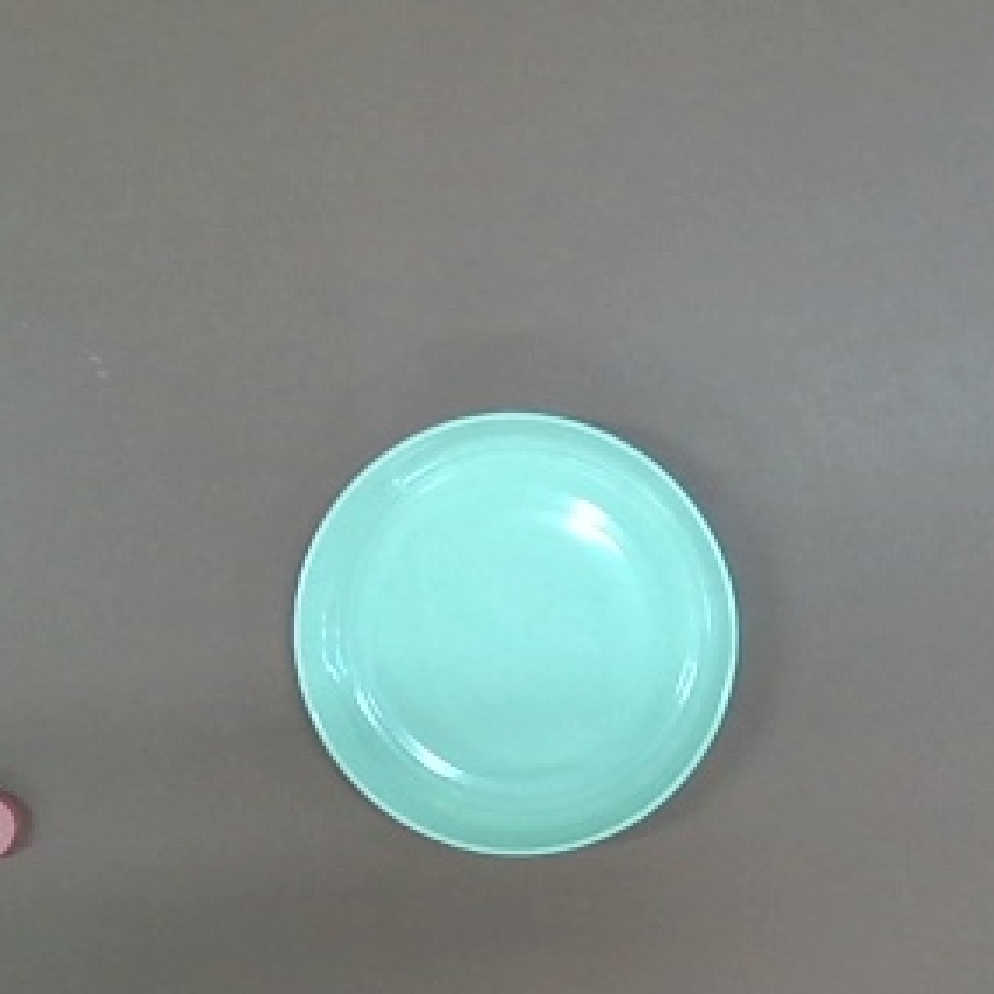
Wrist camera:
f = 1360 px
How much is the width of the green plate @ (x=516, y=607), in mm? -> 197 millimeters
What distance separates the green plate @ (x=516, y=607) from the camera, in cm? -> 62.2 centimeters
